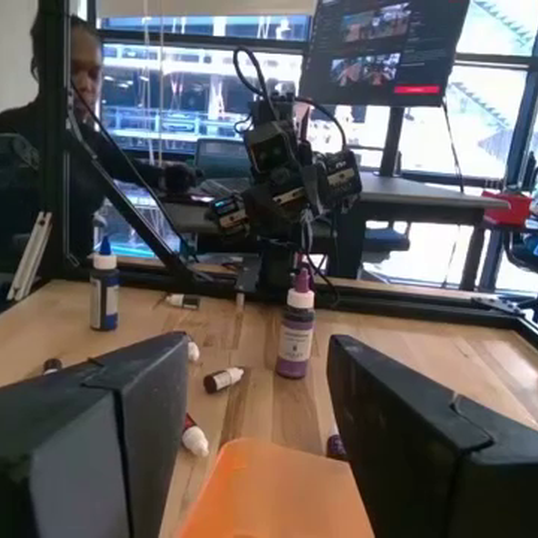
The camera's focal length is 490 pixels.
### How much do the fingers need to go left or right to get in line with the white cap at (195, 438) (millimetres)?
31 mm left

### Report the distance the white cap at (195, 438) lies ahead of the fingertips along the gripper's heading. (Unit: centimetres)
about 22.5 cm

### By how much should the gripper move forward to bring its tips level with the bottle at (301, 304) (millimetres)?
about 374 mm

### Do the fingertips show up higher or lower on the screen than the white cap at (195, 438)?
higher

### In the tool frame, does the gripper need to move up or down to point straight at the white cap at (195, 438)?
down

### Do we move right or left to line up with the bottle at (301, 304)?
right

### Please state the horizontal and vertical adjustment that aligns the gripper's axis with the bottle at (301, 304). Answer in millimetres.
75 mm right; 159 mm down

